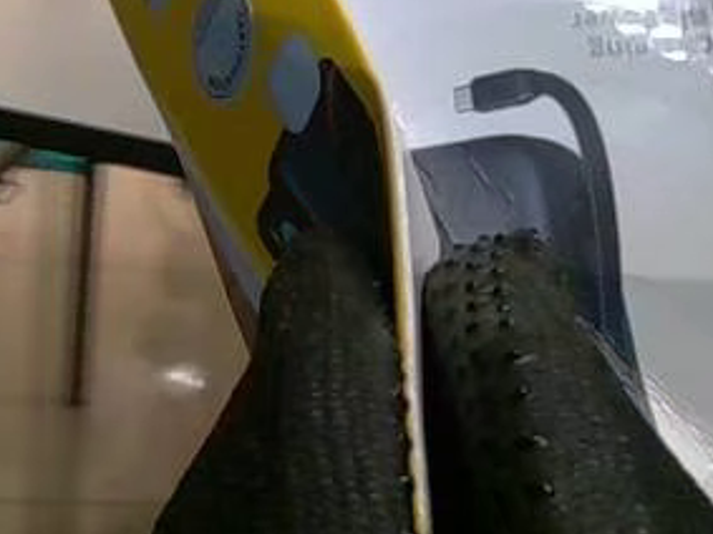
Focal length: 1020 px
What's the distance to the spot at (676, 109) from the camera position? Round it. 13 cm.
If I drew a straight line from the spot at (676, 109) to the spot at (595, 306), how long would it be? Round it. 3 cm.
If I'm looking through this camera, how far away is the spot at (469, 283)? Round it. 8 cm.
Depth ordering question: the spot at (595, 306) in front of the spot at (540, 318) relative to the camera? Write 1 for yes and 0 for no. 0
What's the z-distance of the spot at (648, 303) from the camera? Round it. 12 cm.
From the spot at (469, 283), how far is the spot at (263, 66)? Round it. 4 cm.
Give me the range from the camera to the spot at (545, 137). Round it. 12 cm.
Range to the spot at (263, 66)? Round it. 10 cm.
